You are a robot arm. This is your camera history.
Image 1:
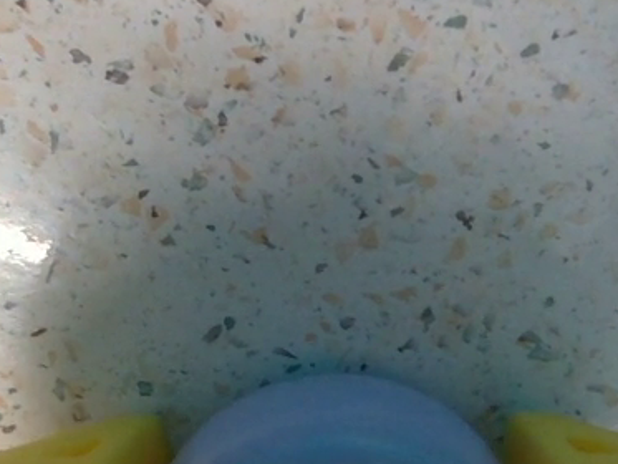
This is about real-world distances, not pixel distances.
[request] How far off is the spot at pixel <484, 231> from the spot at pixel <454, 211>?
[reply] 5 millimeters
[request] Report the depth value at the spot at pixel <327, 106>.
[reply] 79 millimeters
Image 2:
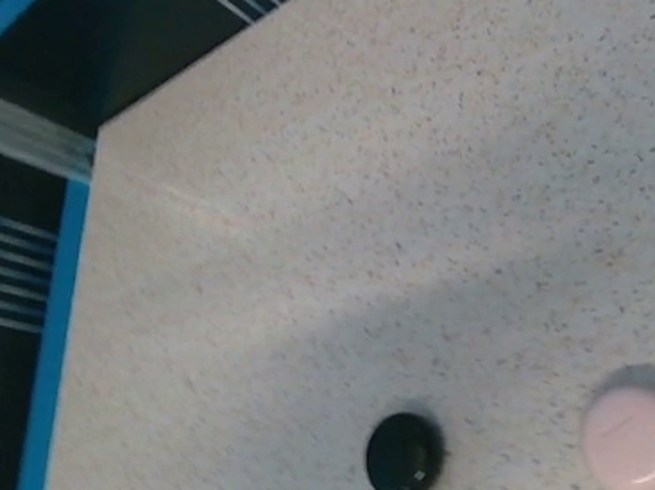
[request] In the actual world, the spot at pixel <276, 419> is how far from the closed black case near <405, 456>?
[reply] 132 millimeters
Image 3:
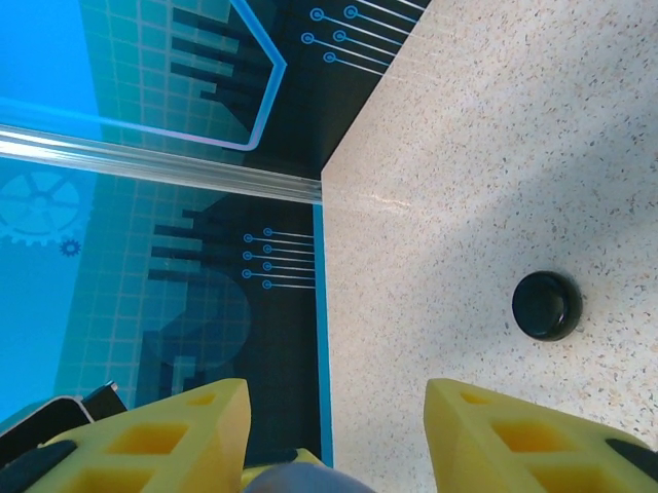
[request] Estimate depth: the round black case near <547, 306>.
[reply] 271 millimeters
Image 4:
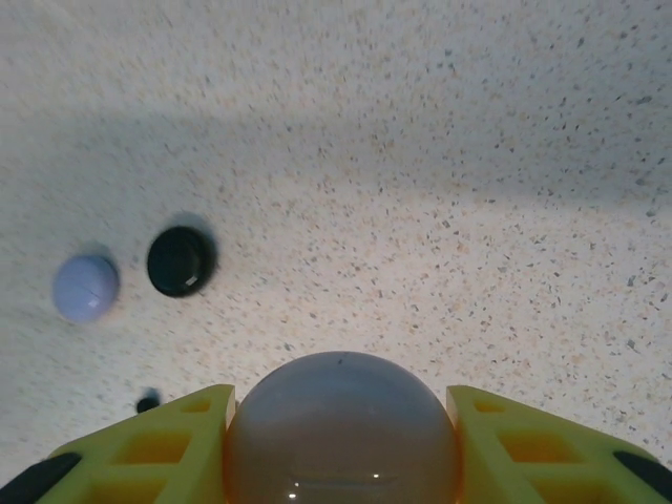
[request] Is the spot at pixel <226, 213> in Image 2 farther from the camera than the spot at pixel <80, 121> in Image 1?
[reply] Yes
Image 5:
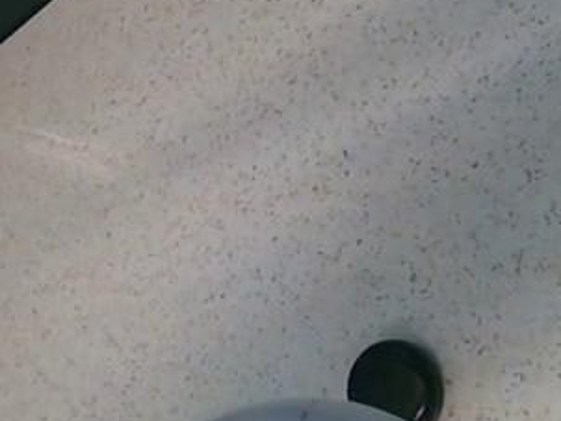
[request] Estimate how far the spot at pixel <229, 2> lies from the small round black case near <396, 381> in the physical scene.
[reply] 288 millimeters
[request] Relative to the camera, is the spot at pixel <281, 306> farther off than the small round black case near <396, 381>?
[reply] Yes
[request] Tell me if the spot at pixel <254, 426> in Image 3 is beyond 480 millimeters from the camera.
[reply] Yes
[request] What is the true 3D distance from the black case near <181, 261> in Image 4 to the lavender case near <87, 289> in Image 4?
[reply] 80 millimeters
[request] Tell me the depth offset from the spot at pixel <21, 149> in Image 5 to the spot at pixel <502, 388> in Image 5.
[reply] -323 millimeters
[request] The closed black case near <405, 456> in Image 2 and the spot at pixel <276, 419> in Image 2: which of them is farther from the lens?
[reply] The spot at pixel <276, 419> in Image 2
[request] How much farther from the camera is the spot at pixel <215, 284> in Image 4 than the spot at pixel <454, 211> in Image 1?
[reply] 197 millimeters
